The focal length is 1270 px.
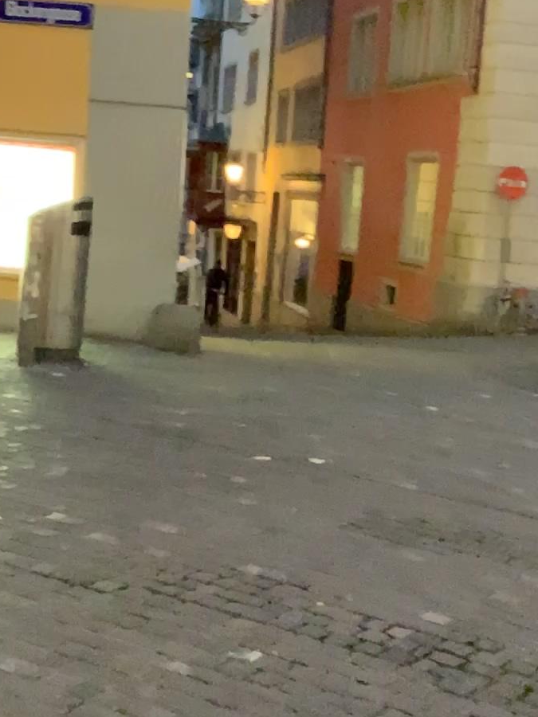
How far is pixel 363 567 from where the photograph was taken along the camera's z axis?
454cm

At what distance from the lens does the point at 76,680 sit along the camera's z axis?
336 centimetres

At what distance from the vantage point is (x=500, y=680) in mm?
3559

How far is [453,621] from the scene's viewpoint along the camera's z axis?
4042 millimetres

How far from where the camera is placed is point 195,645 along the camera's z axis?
3.68m

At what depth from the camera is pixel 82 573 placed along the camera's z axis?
4.30m

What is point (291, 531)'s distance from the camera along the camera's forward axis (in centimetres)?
495
